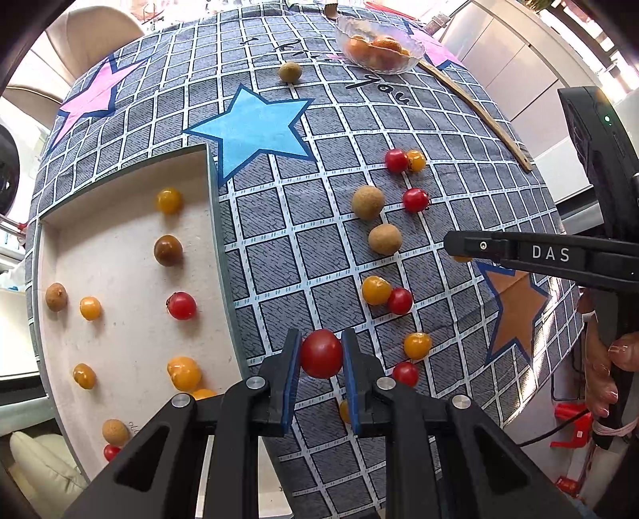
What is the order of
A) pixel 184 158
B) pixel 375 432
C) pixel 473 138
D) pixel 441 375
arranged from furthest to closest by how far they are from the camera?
pixel 473 138 > pixel 441 375 > pixel 184 158 > pixel 375 432

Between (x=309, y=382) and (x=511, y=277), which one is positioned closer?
(x=309, y=382)

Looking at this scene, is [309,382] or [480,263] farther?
[480,263]

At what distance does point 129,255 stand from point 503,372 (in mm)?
368

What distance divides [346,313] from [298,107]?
0.201 m

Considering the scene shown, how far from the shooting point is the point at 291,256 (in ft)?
0.590

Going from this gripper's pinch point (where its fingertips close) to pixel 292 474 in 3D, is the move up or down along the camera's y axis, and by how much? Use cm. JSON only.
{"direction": "down", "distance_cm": 12.8}

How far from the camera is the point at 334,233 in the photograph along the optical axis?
189 millimetres

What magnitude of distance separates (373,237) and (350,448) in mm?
169

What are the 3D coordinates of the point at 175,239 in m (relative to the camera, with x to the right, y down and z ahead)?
(-0.104, -0.023, 0.152)

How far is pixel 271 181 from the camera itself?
0.615ft

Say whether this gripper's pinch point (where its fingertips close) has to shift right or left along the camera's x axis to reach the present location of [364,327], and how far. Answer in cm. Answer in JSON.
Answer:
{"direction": "right", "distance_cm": 3.2}

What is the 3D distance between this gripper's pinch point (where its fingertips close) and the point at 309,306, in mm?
47

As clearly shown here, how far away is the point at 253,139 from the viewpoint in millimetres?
192

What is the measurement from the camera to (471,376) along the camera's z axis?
0.183 metres

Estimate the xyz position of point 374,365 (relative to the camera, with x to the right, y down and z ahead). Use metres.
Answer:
(0.021, 0.036, 0.090)

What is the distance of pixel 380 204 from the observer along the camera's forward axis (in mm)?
179

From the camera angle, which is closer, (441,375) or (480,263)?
(441,375)

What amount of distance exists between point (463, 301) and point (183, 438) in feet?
0.733

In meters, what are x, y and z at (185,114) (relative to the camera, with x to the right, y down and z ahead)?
(-0.141, -0.163, 0.188)

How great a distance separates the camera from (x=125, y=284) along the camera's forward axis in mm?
151

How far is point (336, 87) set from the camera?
0.218 m

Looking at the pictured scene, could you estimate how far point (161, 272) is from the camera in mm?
159

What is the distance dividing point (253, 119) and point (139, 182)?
11.9 centimetres

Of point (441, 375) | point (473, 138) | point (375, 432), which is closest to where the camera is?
point (375, 432)

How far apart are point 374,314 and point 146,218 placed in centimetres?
20.1

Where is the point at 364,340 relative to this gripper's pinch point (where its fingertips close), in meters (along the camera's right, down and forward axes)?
(0.032, 0.016, 0.046)
